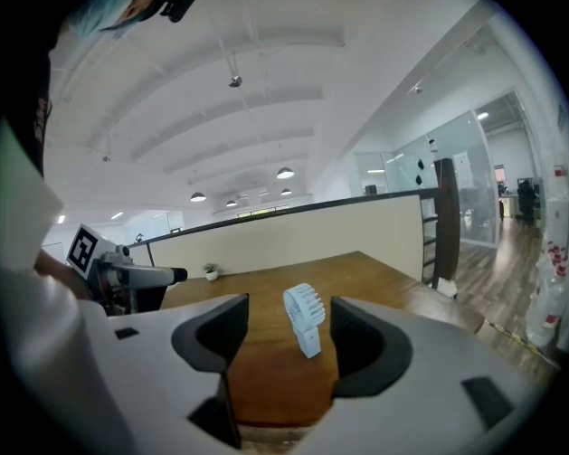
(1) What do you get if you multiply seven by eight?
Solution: Seven times eight is 56.
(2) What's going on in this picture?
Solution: A gripper with black fingertips is held over a wooden table with a small pale blue object on it, in a bright open office.
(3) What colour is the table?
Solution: The table is brown.
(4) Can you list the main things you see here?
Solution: Gripper jaws, pale blue object, wooden table, small plant, partition, hanging lamps
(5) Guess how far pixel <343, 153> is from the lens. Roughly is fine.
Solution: 2.7 m
